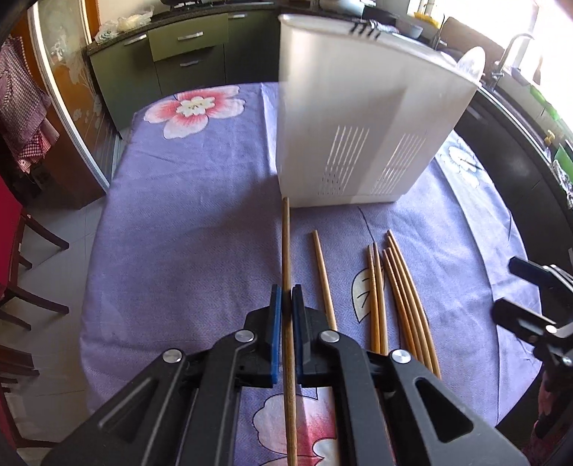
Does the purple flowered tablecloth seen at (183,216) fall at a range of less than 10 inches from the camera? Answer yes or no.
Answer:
Yes.
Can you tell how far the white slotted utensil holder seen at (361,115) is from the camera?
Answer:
~4.8 inches.
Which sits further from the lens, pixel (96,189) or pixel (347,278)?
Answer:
Pixel (96,189).
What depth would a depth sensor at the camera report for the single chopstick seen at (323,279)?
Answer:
~7.0 inches.
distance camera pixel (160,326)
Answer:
~5.9 inches.
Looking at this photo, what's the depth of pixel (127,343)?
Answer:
~5.4 inches.
